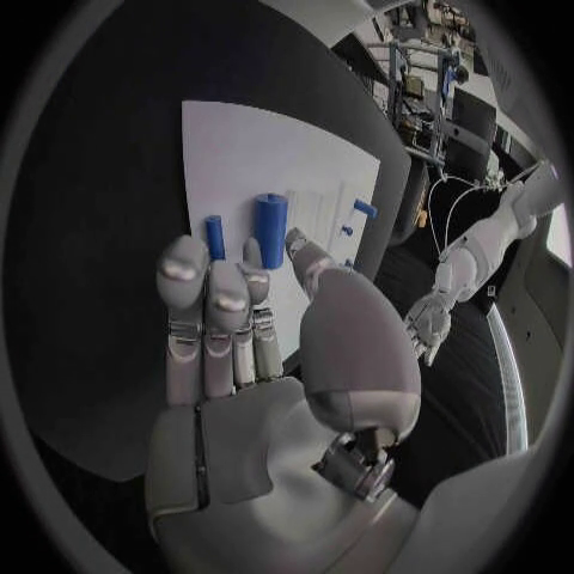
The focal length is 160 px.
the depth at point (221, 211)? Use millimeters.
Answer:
134 mm
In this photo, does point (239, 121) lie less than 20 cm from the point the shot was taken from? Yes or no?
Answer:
yes
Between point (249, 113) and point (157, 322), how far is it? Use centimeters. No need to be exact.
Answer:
19 cm
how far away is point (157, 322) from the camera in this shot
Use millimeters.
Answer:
137 mm
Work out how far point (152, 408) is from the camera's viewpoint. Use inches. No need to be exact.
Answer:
7 in
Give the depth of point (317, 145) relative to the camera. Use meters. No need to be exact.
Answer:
0.16 m
